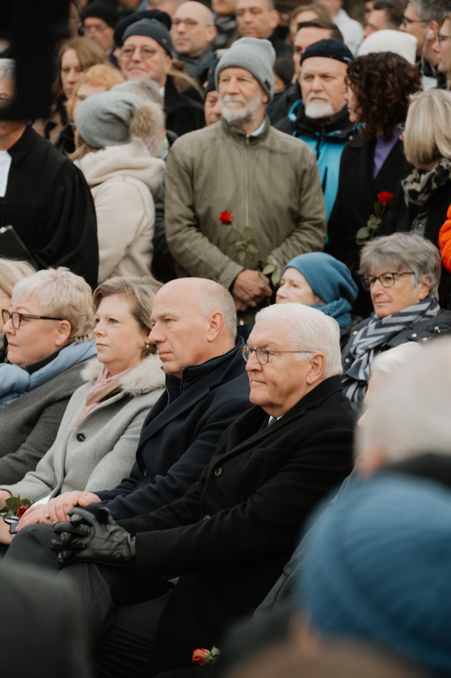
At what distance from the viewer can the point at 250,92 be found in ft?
40.5

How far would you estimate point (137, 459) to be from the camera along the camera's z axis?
27.3 ft

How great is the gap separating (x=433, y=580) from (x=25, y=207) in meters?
9.99

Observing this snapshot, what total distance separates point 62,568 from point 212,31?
470 inches

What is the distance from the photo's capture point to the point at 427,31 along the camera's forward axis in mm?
14055

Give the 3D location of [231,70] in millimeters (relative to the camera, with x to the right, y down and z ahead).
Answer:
(41, -1807, 12500)

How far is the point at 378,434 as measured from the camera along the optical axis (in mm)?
2844

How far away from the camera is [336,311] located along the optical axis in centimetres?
1096

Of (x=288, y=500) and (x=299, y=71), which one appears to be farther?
(x=299, y=71)

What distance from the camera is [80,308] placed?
10391mm

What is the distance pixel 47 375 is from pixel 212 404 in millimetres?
2330

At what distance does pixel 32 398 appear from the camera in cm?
998

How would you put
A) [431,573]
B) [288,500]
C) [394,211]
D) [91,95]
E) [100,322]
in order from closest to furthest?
[431,573] < [288,500] < [100,322] < [394,211] < [91,95]

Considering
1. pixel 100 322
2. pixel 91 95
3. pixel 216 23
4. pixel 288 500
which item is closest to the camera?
pixel 288 500

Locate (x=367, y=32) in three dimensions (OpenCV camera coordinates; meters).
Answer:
(1.30, -2.80, 17.02)

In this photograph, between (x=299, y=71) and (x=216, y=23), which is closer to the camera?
(x=299, y=71)

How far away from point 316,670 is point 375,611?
10.6 inches

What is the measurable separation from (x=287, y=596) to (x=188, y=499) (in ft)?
5.33

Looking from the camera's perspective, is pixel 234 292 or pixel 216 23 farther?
pixel 216 23

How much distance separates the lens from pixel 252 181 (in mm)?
12187

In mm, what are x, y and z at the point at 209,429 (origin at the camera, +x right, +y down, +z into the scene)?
(-68, 382, 7875)

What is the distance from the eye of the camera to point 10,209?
1210cm

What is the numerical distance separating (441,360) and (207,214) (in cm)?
927
